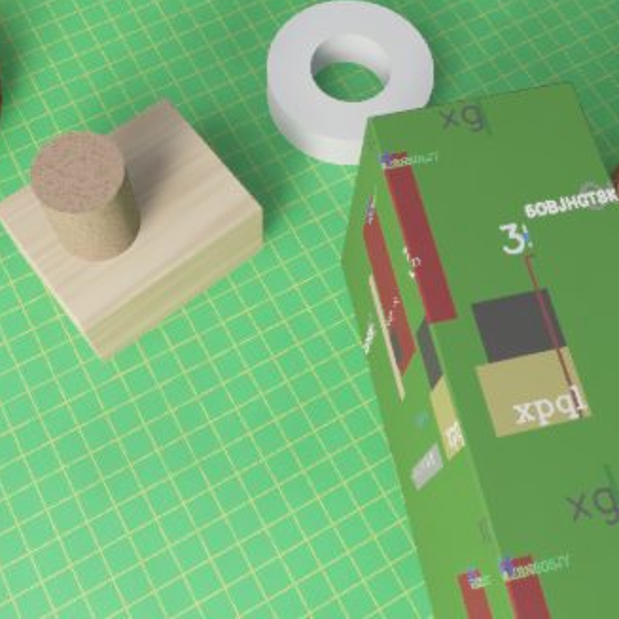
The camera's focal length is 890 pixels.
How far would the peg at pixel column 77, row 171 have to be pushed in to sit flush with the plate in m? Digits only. 0.036
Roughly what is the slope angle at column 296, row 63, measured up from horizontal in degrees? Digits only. 0
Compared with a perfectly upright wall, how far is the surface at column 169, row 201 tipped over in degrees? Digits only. 90
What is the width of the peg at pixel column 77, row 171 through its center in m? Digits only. 0.028
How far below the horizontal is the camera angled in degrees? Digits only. 70
